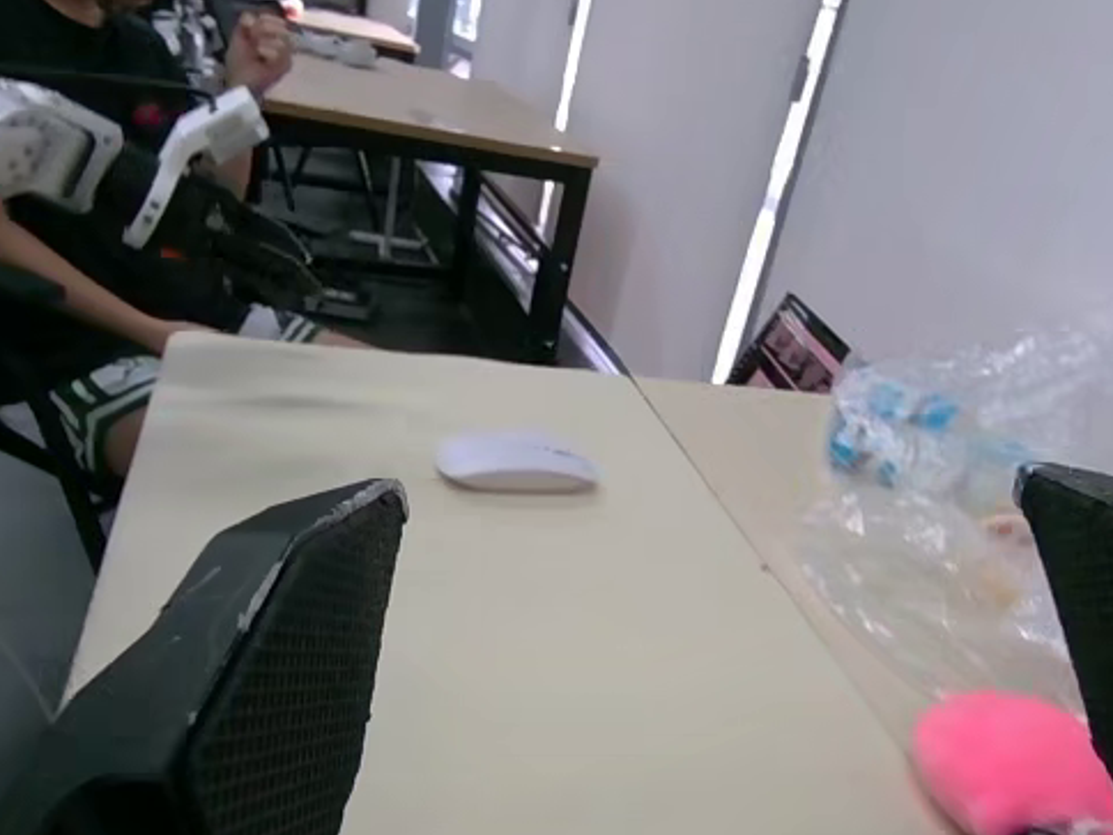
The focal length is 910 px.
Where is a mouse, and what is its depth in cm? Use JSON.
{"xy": [518, 463], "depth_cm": 61.1}
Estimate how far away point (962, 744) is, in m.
0.429
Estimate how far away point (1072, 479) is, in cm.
9.6
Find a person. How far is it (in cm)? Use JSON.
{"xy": [79, 28], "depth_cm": 101.4}
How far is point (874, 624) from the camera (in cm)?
54.8
